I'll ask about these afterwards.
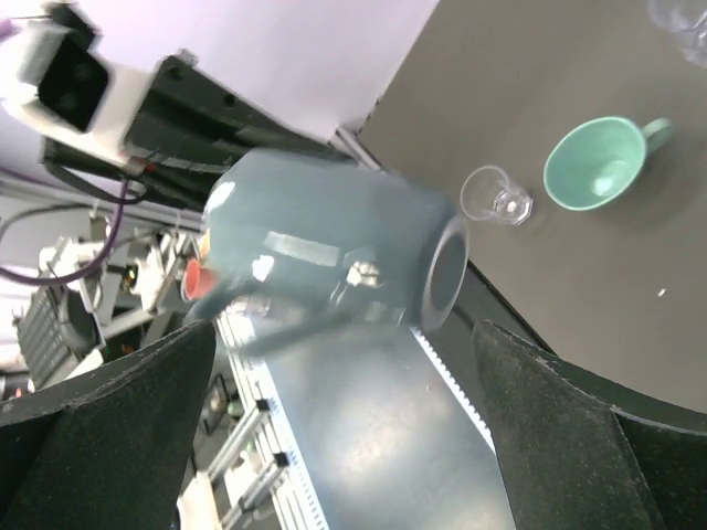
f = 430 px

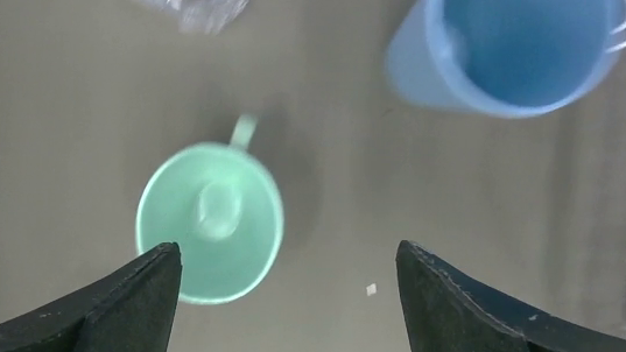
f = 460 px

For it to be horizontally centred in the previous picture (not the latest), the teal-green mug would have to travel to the left.
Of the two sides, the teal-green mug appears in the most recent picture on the left.
